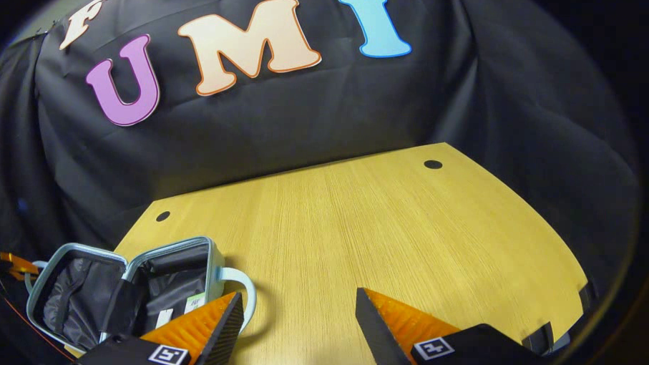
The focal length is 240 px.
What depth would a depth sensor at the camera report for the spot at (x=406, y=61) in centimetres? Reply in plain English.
Its depth is about 60.3 centimeters.
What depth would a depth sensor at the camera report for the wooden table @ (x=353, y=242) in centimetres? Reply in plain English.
Its depth is about 43.1 centimeters.
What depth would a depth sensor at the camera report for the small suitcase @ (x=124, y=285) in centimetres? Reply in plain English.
Its depth is about 26.4 centimeters.
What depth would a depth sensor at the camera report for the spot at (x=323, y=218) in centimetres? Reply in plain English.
Its depth is about 50.9 centimeters.
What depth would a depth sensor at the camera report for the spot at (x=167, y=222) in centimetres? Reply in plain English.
Its depth is about 58.3 centimeters.
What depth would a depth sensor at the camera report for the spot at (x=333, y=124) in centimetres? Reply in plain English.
Its depth is about 67.5 centimeters.
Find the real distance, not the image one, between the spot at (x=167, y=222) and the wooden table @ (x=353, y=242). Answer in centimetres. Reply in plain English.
It's about 56.6 centimeters.
